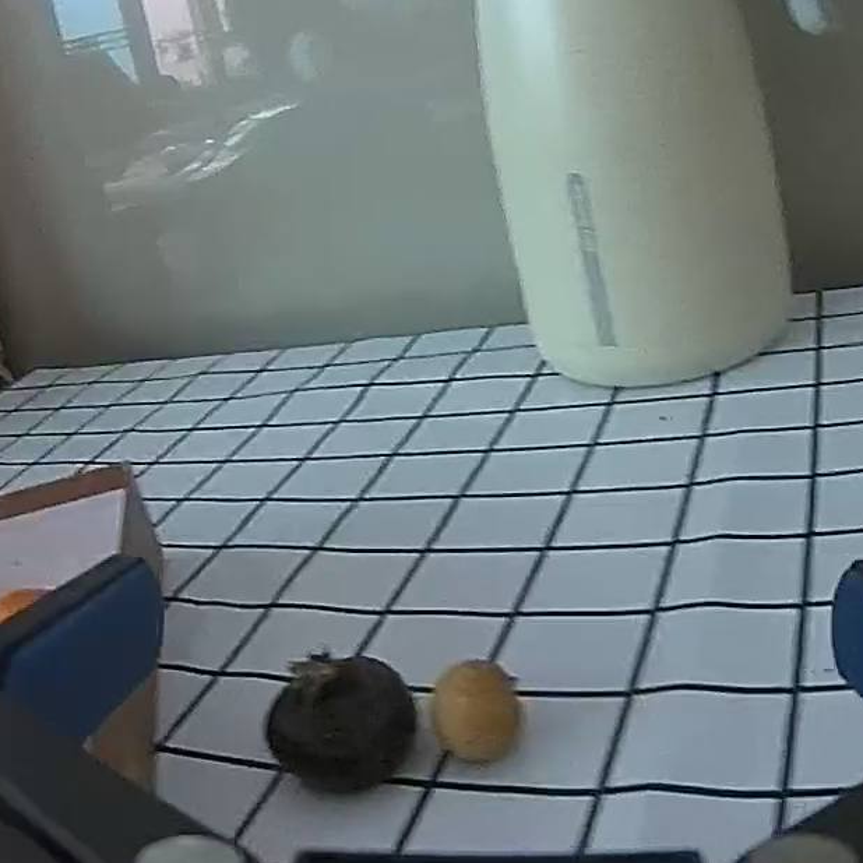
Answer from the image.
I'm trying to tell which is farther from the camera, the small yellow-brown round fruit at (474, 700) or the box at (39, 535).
the box
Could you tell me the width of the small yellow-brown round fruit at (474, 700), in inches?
Something like 0.9 inches.
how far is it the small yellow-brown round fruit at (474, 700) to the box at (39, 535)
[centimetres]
Straight line: 22.9 centimetres.
